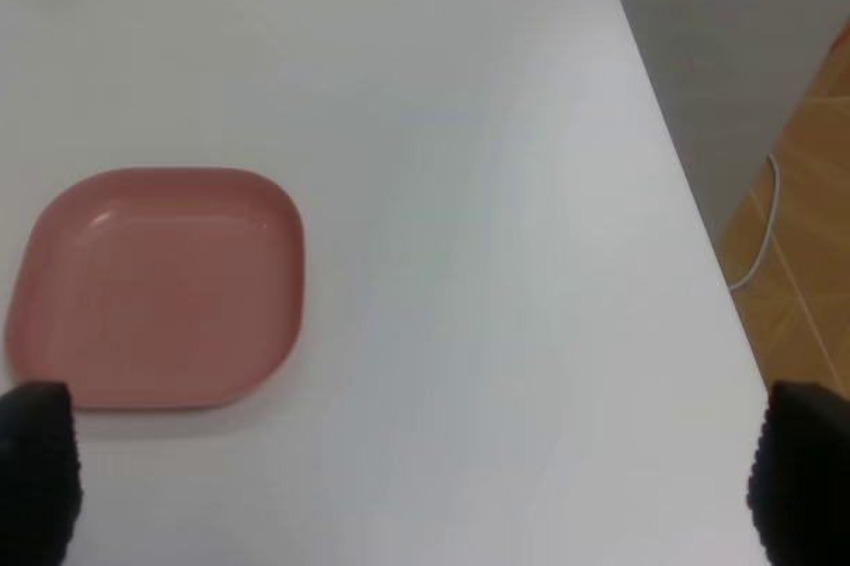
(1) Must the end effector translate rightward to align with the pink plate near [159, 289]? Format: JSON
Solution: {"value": false}
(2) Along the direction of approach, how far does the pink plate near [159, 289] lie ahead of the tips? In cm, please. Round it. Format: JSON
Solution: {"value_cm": 28}
